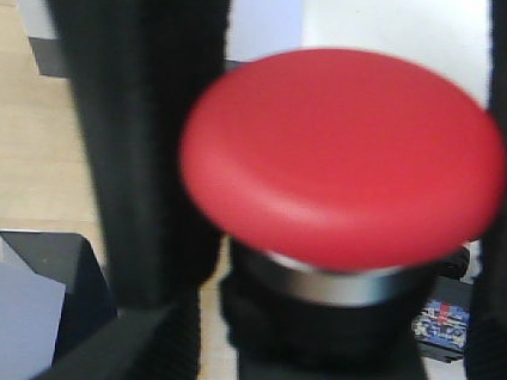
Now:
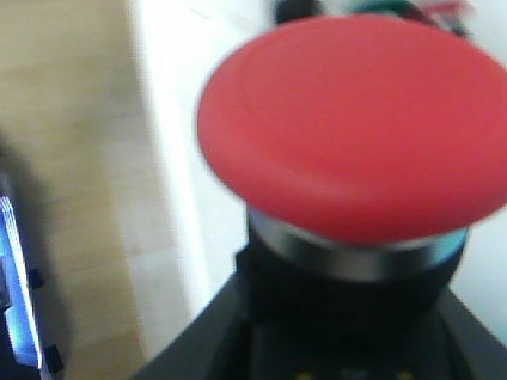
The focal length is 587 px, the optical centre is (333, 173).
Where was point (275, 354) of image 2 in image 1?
on the gripper
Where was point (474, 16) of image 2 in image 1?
out of view
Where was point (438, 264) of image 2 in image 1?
on the gripper
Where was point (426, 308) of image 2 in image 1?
on the gripper
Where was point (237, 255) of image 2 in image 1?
on the gripper
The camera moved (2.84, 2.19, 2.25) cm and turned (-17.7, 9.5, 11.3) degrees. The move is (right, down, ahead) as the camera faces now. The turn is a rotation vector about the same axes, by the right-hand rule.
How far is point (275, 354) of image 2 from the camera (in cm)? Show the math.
Same point in image 1: it moves with the camera, so can't triangulate
Estimated depth ≈ 8.7 cm
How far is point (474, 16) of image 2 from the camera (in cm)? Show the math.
Same point in image 1: out of view, so can't triangulate
Estimated depth ≈ 39.0 cm
